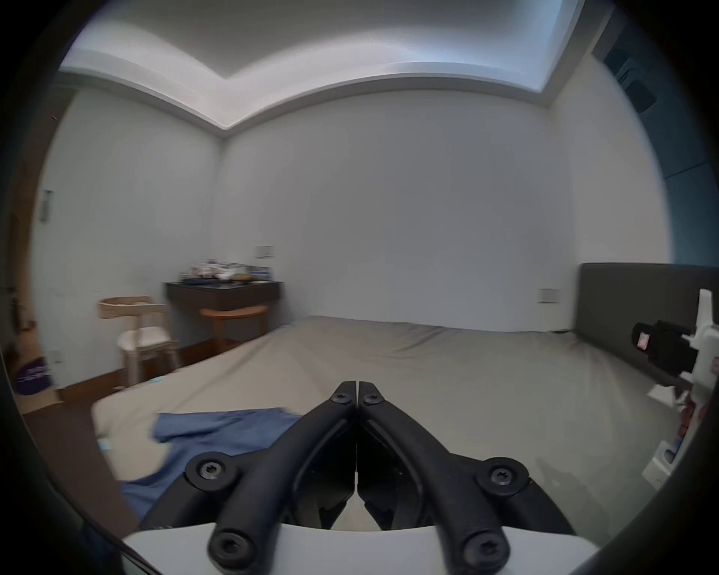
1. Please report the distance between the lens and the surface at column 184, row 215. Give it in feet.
4.9
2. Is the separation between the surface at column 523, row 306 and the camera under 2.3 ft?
Nope.
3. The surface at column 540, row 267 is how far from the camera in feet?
3.6
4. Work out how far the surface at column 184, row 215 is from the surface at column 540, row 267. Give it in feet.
9.8
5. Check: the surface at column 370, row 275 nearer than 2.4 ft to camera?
Nope.
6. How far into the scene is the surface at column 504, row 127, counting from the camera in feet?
3.4
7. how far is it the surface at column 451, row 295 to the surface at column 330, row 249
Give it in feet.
2.9
